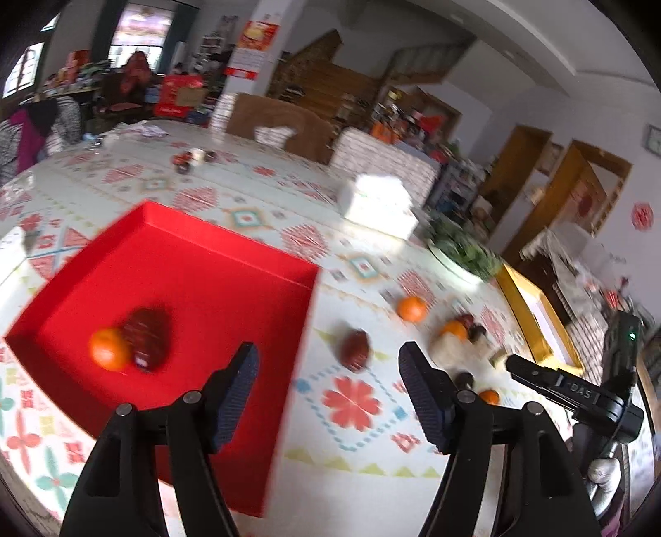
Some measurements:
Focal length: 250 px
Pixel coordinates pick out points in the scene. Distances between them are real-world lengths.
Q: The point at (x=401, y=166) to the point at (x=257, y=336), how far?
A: ~0.92 meters
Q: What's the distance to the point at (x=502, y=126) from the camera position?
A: ~3.06 meters
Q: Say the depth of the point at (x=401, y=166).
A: ~0.91 meters
